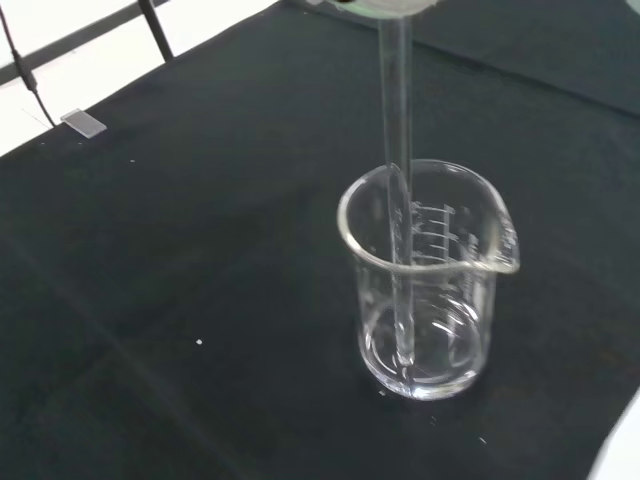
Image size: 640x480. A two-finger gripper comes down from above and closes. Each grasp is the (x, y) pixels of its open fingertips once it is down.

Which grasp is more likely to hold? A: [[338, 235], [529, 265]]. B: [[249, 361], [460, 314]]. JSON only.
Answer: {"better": "A", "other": "finger_hits_object"}

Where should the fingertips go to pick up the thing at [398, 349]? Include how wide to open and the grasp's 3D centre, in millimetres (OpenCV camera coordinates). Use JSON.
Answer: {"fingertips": [[328, 284], [525, 286]], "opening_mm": 90, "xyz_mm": [47, 21, 285]}

